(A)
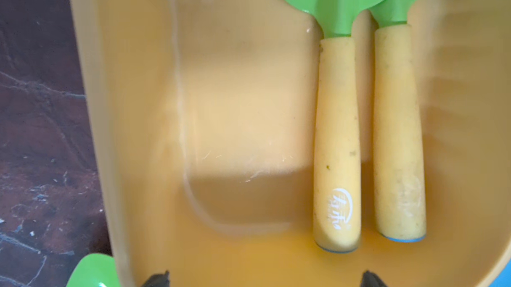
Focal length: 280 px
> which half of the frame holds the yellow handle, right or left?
right
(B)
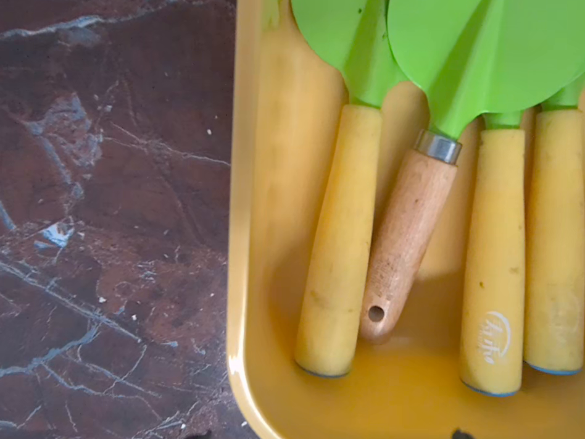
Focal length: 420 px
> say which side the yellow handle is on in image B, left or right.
right
